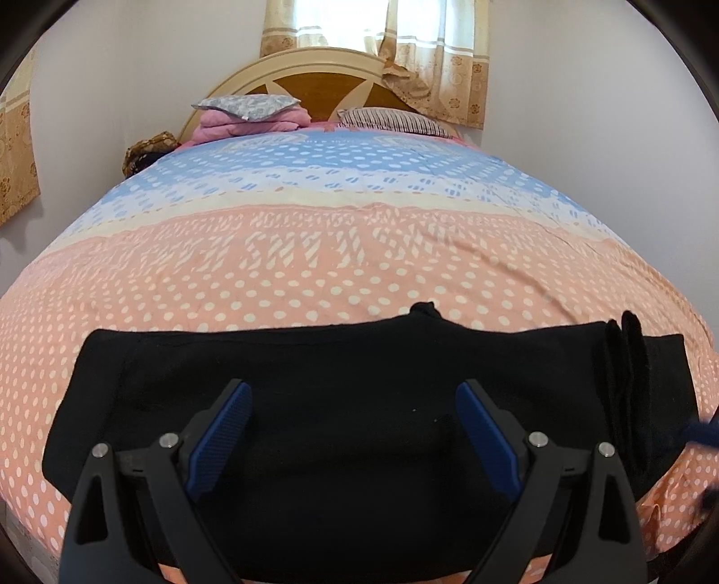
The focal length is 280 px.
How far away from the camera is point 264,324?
0.196 m

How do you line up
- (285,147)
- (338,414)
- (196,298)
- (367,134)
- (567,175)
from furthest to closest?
(567,175) → (367,134) → (285,147) → (196,298) → (338,414)

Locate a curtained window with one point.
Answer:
[372,27]

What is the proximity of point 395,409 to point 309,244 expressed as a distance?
20.4cm

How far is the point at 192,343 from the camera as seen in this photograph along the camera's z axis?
157 millimetres

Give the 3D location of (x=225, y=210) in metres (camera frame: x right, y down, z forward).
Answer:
(-0.182, -0.138, 0.349)

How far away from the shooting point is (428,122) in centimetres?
124.9

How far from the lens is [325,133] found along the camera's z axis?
1.004 metres

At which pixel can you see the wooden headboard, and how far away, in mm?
(324, 90), 1299 mm

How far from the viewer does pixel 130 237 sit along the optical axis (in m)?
0.301

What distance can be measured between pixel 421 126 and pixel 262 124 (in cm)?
83.5

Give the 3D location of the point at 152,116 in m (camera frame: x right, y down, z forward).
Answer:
(-1.377, -1.313, 1.163)

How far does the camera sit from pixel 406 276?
24.0 cm

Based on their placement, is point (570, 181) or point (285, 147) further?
point (570, 181)

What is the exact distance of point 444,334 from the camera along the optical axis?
16.7 cm

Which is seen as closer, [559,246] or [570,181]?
[559,246]

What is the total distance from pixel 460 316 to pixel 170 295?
251mm

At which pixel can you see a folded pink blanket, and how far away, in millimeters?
(224, 130), 995 millimeters

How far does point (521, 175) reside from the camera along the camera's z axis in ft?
2.482

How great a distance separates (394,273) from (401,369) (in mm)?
114
